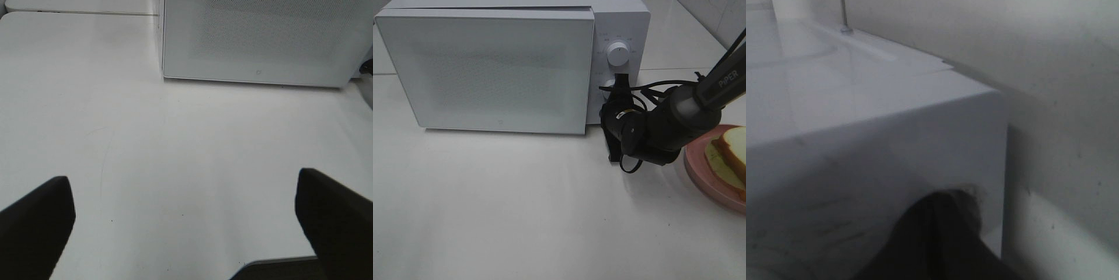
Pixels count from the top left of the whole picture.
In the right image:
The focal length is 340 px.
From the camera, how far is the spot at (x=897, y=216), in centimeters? Looks like 10.6 cm.
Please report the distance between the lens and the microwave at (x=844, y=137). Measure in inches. Somewhere near 3.6 in.
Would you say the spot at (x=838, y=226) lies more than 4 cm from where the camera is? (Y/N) Y
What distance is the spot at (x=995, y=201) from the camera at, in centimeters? Approximately 13.1 cm.
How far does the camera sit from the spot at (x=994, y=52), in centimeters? Maybe 14.4 cm.
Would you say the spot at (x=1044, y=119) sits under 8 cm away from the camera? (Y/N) N
